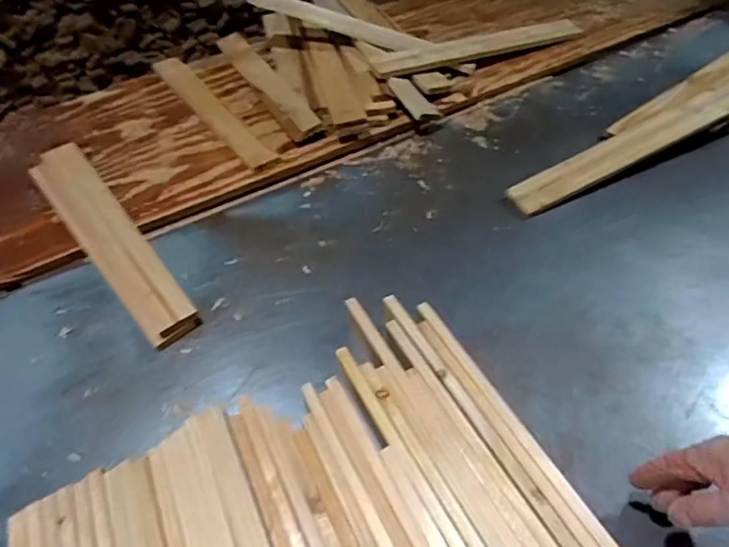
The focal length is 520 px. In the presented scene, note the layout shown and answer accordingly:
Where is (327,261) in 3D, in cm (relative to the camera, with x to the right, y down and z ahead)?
(-5.7, -1.8, 80.5)

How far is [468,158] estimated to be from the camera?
930mm

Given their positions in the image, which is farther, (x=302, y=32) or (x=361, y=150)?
(x=302, y=32)

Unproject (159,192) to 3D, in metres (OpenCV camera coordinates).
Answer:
(-0.360, -0.142, 0.914)

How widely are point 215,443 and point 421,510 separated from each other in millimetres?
230

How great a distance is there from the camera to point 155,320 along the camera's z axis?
0.71 m

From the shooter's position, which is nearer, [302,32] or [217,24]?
[302,32]

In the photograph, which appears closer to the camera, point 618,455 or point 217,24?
point 618,455

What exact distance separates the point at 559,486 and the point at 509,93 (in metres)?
0.78

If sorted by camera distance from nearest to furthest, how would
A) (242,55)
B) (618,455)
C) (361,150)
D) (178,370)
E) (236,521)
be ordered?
1. (236,521)
2. (618,455)
3. (178,370)
4. (361,150)
5. (242,55)

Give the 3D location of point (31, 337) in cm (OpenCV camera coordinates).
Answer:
(-46.9, 9.0, 73.4)

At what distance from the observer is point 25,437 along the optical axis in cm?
64.7

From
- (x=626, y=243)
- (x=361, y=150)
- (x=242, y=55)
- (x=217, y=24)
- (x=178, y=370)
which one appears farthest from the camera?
(x=217, y=24)

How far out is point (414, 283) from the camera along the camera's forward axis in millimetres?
753

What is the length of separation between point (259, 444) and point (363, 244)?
36.2cm

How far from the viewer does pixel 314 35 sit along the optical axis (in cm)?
118.1

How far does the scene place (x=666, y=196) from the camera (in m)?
0.81

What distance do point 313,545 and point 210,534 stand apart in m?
0.10

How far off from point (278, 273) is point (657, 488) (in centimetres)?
55.5

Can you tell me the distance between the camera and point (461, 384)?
0.59 m

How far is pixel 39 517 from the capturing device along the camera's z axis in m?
0.52

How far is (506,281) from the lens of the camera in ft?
2.44

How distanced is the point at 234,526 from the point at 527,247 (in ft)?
1.79
